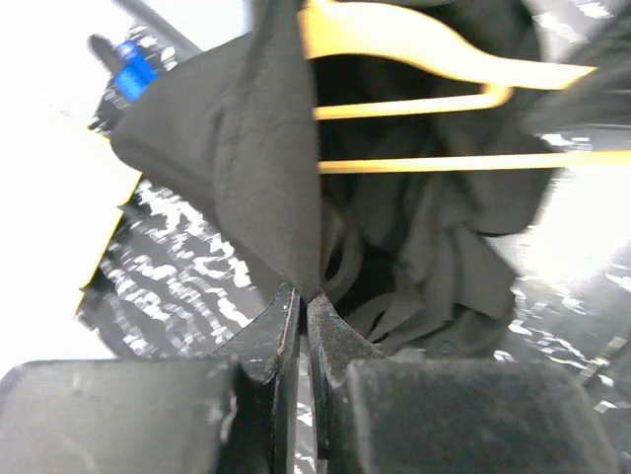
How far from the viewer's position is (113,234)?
1.907ft

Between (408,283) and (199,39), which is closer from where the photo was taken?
(408,283)

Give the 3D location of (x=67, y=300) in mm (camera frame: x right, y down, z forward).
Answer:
(-363, 92, 578)

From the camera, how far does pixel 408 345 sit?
397 mm

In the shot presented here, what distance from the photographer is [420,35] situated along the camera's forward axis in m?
0.159

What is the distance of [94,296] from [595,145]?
650 mm

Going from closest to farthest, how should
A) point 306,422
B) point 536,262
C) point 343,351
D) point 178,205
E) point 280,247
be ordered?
1. point 343,351
2. point 280,247
3. point 536,262
4. point 306,422
5. point 178,205

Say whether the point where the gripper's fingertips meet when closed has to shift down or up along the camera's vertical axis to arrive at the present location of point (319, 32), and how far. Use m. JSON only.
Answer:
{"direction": "up", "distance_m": 0.107}

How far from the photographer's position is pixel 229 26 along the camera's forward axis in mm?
453

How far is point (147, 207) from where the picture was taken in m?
0.555

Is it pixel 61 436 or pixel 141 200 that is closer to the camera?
pixel 61 436

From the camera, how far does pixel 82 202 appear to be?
0.529 m

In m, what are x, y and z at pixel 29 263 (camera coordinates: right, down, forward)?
(-0.401, 0.033, 0.549)

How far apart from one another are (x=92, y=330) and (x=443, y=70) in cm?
64.1

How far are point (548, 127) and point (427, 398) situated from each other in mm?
200

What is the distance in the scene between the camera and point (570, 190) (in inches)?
14.60

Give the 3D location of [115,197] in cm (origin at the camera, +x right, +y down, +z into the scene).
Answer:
(-26.7, -5.9, 53.3)

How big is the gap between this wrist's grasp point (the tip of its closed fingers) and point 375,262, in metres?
0.228

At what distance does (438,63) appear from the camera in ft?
0.559

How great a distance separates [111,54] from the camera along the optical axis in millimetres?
490

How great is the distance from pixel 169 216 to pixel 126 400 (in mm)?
544

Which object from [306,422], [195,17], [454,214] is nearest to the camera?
[454,214]

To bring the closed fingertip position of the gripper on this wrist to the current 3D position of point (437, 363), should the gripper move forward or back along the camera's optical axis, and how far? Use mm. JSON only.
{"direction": "back", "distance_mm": 116}

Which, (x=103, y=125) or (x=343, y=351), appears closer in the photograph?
(x=343, y=351)

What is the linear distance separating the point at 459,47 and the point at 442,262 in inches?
8.77

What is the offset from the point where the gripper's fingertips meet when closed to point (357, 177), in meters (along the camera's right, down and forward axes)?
(0.049, -0.078, 0.219)

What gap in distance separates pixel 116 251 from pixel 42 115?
0.677ft
